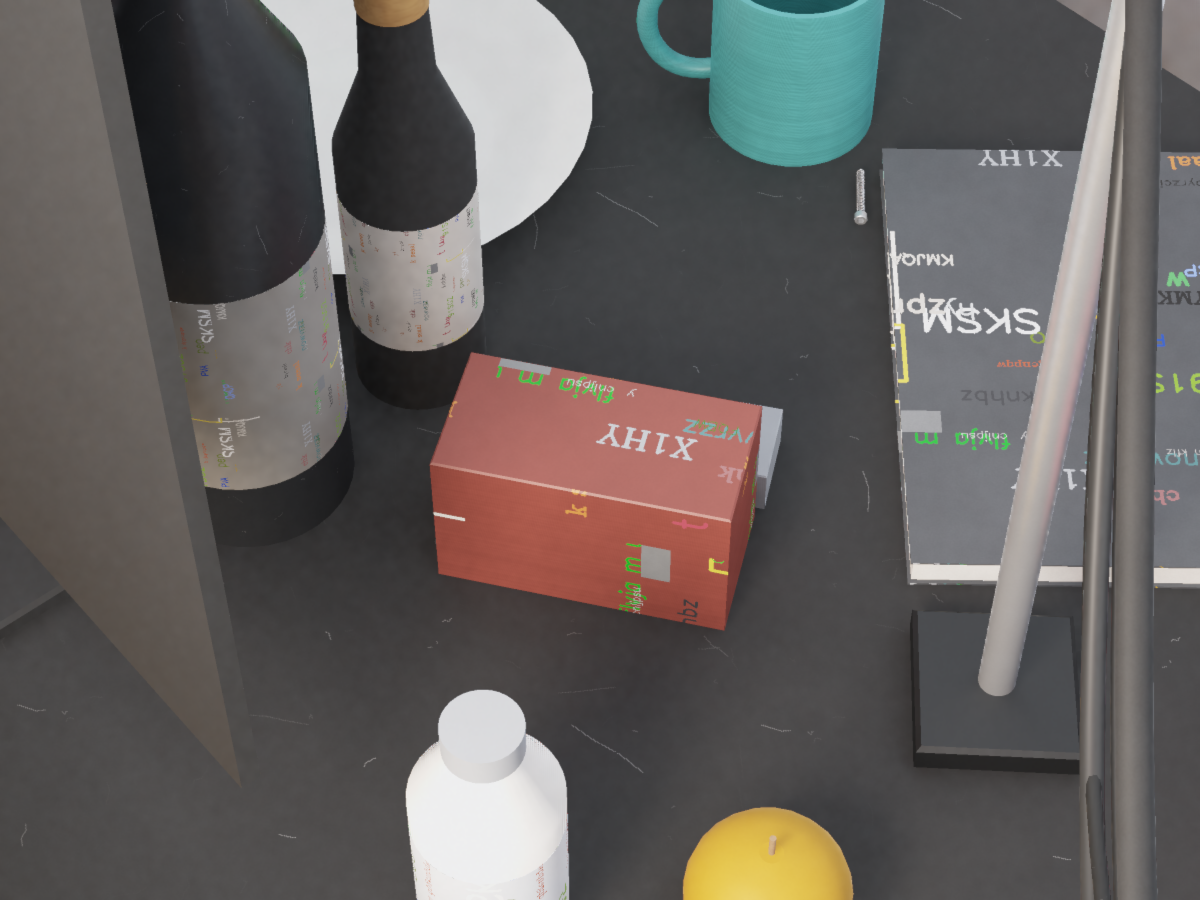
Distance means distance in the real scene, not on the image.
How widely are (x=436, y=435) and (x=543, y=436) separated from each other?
0.111 metres

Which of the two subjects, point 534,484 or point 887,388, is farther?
point 887,388

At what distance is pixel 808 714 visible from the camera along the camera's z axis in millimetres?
1063

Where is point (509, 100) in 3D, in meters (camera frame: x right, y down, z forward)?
(-0.045, -0.173, 1.283)

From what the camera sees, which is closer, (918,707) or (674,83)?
(918,707)

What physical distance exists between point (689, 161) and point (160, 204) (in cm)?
37.5

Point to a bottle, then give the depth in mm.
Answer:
[487, 808], 898 mm

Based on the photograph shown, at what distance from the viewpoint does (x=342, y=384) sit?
1096mm

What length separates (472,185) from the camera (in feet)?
3.562

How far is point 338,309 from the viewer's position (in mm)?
1205

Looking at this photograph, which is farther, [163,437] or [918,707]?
[918,707]

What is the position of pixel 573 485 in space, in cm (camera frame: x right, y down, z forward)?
(-1.1, 1.4, 104.2)

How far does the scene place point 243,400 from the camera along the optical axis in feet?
3.423

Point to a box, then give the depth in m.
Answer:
(596,489), 1.041 m

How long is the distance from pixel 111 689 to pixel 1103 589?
1.476 feet

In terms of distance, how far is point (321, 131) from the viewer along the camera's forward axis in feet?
4.182

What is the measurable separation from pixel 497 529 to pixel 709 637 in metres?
0.101

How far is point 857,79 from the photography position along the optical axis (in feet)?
4.052

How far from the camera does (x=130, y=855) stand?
1022 mm
